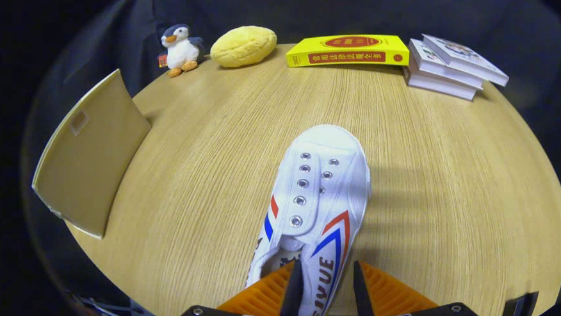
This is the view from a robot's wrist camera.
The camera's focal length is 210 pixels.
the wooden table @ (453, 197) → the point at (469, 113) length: 23.6 cm
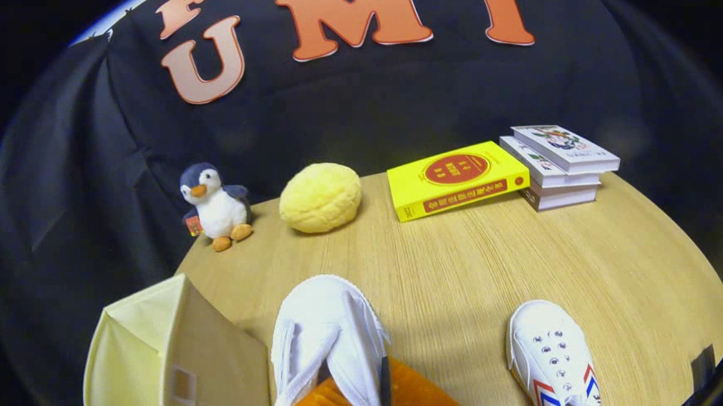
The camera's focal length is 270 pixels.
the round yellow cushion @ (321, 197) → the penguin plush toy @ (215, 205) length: 27.7 cm
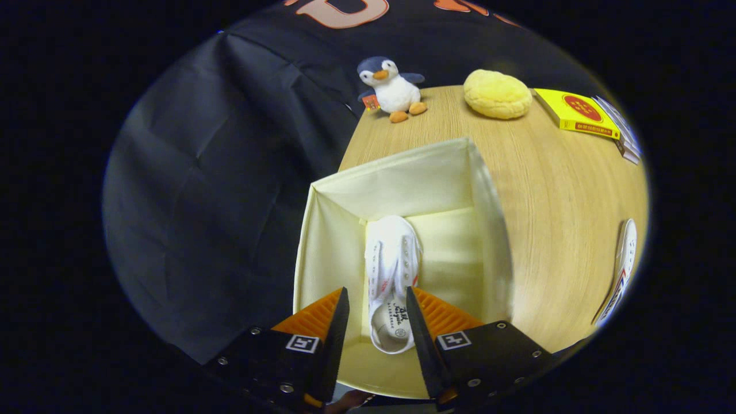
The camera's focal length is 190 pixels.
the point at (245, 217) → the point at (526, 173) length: 82.1 cm
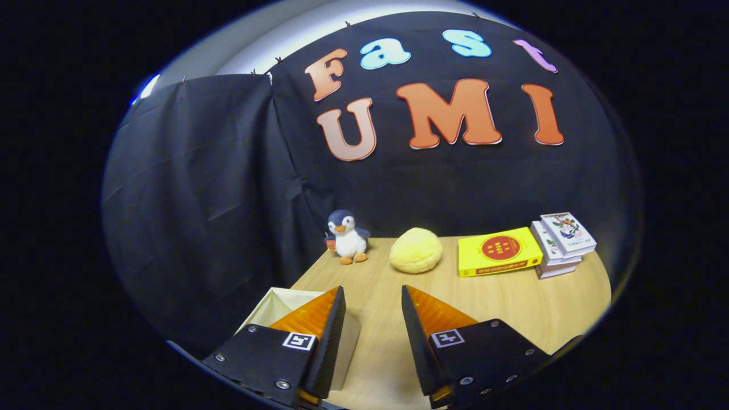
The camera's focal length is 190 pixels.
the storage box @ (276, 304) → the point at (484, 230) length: 78.8 cm
